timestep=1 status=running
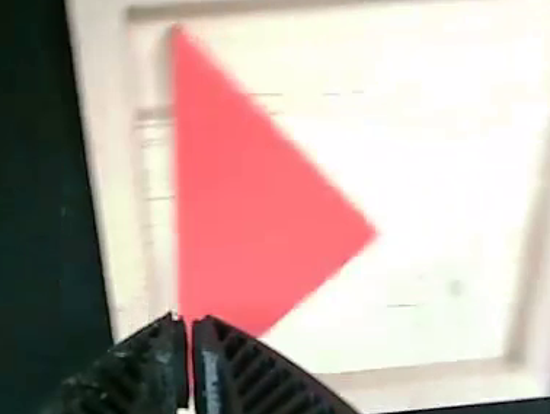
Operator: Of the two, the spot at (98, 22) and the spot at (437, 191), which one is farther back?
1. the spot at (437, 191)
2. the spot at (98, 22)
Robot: 1
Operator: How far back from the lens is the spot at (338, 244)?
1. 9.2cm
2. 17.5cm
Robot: 2
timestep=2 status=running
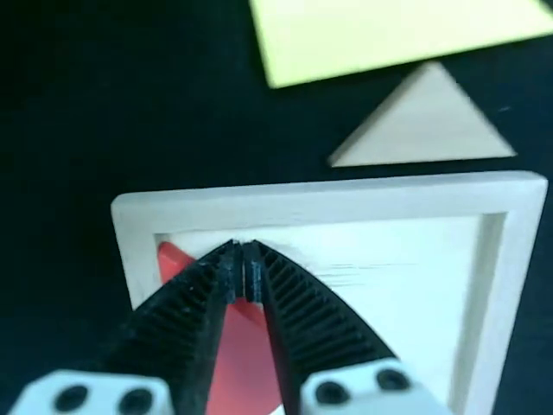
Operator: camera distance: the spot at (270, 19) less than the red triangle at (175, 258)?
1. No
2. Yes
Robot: 2
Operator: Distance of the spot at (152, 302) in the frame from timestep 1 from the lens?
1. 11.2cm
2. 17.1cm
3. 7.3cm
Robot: 2
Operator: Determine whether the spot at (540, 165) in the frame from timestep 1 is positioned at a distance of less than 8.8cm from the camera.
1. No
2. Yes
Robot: 1
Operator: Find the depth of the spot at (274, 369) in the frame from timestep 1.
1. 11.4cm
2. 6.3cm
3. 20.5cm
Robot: 1
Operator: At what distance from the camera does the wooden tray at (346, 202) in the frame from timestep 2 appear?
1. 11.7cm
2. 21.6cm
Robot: 1
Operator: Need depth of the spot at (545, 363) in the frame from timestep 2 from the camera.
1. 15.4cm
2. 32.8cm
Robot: 1
